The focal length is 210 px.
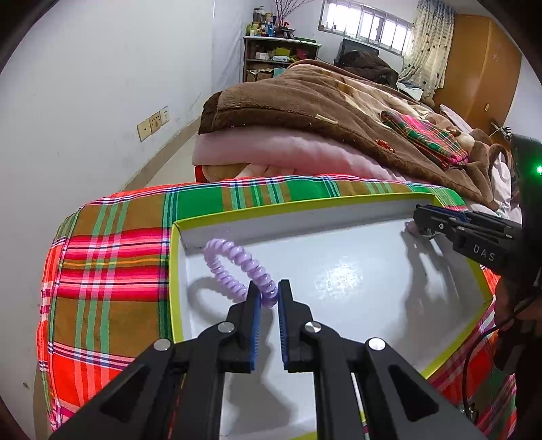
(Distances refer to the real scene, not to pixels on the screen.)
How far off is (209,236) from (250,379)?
0.347ft

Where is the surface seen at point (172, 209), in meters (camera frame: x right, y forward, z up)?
(-0.088, 0.178, 0.022)

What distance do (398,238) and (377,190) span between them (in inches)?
2.79

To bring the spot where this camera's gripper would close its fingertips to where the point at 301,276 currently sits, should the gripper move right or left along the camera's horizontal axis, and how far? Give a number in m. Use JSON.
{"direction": "right", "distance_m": 0.025}

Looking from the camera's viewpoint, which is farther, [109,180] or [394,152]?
[109,180]

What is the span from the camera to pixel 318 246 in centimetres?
17.0

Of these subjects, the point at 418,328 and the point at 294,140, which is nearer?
the point at 418,328

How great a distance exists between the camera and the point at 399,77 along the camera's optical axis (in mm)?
1458

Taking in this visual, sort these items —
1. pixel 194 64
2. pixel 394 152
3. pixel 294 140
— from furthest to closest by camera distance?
pixel 194 64 > pixel 394 152 > pixel 294 140

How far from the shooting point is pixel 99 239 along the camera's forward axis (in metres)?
0.151

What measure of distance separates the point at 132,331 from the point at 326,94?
570 millimetres

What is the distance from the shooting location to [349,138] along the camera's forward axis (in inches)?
12.18

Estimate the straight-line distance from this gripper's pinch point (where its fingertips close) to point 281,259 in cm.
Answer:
3.5

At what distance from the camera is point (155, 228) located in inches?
6.48

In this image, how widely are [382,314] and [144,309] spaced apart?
0.588 ft

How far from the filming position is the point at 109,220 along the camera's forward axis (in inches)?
6.49

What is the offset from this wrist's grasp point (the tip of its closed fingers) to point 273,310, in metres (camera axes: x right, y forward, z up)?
(0.004, 0.005, -0.018)

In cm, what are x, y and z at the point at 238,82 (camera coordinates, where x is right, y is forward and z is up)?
(-28.6, 162.3, 146.7)

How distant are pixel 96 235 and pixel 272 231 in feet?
0.564

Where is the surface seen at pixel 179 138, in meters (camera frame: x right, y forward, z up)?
(-0.536, 1.095, 0.575)

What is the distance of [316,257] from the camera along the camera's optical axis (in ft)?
0.539

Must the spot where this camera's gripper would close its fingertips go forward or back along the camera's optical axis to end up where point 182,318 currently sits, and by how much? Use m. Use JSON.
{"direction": "back", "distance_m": 0.023}

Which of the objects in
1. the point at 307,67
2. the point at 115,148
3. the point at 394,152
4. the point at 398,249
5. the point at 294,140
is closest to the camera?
the point at 398,249

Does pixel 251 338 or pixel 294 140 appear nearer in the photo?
pixel 251 338

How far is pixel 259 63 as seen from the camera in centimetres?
158.6

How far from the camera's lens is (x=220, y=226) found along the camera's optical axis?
0.151 metres

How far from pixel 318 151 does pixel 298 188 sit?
0.142 meters
